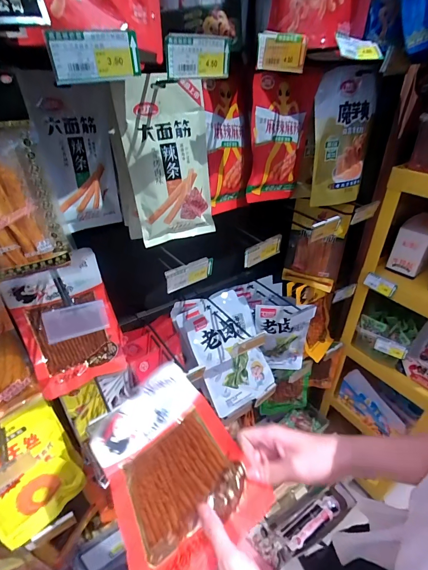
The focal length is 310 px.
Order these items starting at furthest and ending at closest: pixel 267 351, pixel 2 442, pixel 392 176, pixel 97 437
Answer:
pixel 267 351 > pixel 392 176 > pixel 2 442 > pixel 97 437

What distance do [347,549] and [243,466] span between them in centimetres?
24.1

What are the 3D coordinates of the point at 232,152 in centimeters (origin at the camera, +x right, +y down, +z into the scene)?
(3.7, -26.9, 62.3)

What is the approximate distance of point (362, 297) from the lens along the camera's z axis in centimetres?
97.7

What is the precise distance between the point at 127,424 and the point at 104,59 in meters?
0.487

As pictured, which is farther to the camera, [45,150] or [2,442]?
[2,442]

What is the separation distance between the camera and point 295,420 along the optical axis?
1297mm

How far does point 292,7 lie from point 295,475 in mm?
722

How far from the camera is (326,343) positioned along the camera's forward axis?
105.4 centimetres

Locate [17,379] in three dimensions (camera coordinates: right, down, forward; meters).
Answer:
(-0.386, 0.186, 0.603)

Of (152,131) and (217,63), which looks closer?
(217,63)

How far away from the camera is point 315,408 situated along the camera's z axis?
132.3 cm

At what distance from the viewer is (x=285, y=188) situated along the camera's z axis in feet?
2.435

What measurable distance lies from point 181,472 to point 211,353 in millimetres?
440

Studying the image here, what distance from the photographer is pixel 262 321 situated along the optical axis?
2.926ft

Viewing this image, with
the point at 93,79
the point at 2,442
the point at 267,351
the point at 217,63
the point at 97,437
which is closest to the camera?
the point at 93,79

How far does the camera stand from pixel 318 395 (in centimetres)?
129.1

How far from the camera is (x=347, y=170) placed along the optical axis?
0.729m

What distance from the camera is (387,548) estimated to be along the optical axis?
0.396 metres

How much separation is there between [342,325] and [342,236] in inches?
13.98

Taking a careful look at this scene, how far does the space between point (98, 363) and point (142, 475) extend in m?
0.315

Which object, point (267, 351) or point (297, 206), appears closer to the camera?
point (297, 206)

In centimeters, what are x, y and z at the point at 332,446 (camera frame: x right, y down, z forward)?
(14.2, 19.3, 36.7)
